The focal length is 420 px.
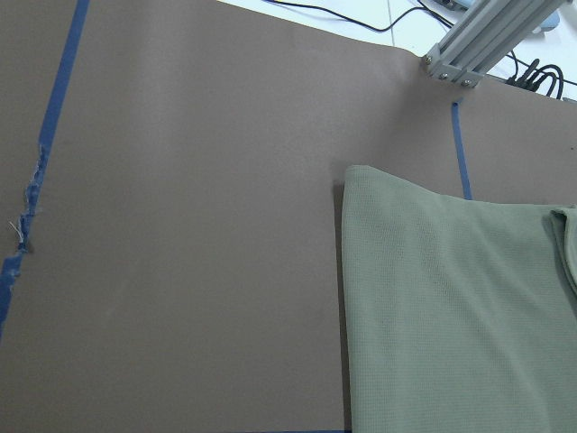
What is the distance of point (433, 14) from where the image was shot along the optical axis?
0.730m

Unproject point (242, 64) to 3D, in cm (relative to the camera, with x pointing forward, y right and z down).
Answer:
(41.0, -4.5, -15.1)

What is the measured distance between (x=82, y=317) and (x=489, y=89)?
51.3 centimetres

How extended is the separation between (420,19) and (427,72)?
0.285m

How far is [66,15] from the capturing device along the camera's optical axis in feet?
1.198

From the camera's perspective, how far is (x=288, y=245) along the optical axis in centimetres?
35.3

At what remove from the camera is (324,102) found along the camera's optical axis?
1.399ft

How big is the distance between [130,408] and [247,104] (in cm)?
26.9

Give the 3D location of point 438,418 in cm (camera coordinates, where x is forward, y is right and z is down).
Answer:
(33.7, 12.1, 16.1)

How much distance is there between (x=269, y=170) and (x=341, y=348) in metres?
0.164

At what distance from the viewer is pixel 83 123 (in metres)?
0.334

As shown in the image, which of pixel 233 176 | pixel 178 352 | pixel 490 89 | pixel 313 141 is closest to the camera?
pixel 178 352

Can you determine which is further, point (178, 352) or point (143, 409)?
point (178, 352)

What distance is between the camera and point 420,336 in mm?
360

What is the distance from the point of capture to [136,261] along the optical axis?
0.308 m

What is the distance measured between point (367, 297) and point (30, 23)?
367mm

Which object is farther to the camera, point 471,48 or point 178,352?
point 471,48

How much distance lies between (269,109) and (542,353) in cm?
34.8

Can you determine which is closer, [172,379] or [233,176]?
[172,379]

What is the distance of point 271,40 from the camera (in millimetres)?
435

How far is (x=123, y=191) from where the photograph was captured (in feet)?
1.063

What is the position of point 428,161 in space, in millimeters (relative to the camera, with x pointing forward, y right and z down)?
(445, 148, -60)

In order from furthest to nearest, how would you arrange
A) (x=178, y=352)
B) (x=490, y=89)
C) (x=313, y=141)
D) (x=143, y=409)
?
(x=490, y=89)
(x=313, y=141)
(x=178, y=352)
(x=143, y=409)
